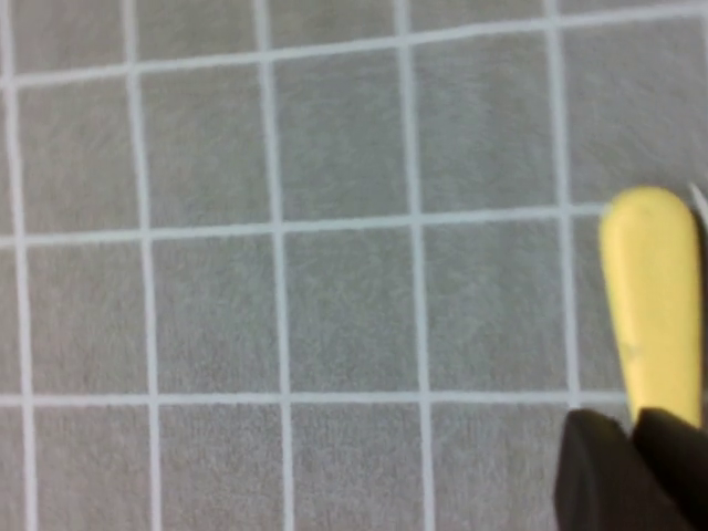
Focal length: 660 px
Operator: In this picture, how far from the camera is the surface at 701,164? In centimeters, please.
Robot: I'd say 17.1 cm.
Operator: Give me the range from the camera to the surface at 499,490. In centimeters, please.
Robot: It's about 17.9 cm away.
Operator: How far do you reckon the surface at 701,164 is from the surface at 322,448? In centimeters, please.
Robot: Estimated: 12.4 cm.
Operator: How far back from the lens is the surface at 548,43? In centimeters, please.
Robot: The camera is 17.5 cm from the surface at 548,43.
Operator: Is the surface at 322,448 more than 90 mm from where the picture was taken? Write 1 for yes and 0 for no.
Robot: 1
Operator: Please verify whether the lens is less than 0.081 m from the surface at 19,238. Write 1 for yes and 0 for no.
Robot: 0
